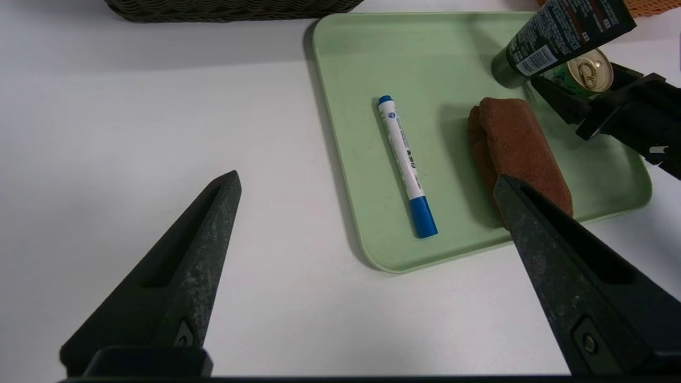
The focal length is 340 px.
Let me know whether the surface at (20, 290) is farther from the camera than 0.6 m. Nope.
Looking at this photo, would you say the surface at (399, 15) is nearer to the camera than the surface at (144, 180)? Nope.
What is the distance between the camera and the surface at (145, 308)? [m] 0.067
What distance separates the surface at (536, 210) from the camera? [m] 0.099
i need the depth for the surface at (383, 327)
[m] 0.301
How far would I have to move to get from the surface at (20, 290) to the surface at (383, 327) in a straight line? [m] 0.276
